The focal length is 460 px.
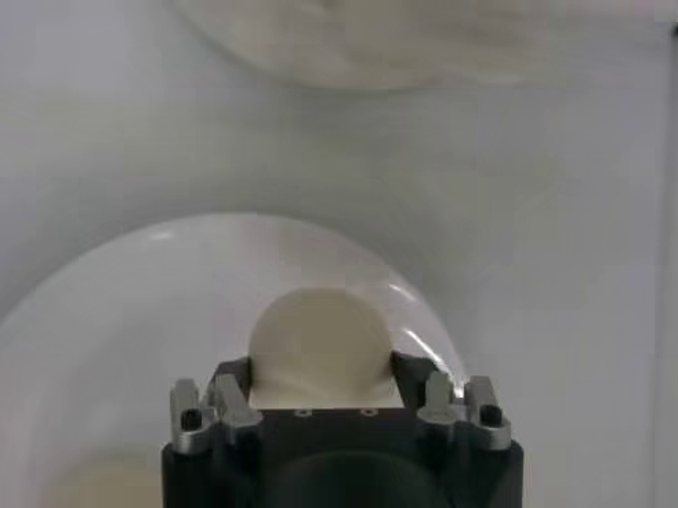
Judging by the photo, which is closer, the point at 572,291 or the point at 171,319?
the point at 171,319

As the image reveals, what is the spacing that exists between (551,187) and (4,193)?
1.198ft

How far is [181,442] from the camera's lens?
137 mm

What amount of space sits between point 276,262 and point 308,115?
0.329 feet

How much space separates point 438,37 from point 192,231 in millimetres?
222

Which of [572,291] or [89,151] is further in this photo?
[572,291]

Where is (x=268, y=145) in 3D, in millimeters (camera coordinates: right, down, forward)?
(-45, -68, 284)

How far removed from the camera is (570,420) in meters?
0.36

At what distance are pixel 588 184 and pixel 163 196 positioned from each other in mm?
318

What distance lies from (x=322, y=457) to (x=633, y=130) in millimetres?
385

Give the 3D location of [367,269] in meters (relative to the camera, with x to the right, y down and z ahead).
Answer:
(0.017, 0.010, 0.279)

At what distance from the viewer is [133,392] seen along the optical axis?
24.7cm

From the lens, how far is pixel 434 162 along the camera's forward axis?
1.063 ft

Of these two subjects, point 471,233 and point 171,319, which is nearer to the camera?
point 171,319

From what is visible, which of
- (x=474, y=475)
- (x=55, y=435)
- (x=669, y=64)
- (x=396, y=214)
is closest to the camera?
(x=474, y=475)

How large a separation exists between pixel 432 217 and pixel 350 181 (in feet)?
0.21

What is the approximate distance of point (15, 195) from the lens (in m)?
0.23

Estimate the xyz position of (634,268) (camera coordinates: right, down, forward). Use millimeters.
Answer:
(237, 12, 383)

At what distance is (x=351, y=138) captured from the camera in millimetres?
304

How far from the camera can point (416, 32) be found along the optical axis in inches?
12.69

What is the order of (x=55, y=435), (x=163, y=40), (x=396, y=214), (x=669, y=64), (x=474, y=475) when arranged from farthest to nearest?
(x=669, y=64) → (x=396, y=214) → (x=163, y=40) → (x=55, y=435) → (x=474, y=475)

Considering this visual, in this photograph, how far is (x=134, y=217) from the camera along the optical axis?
25.5 cm

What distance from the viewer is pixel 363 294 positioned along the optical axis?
28.1cm
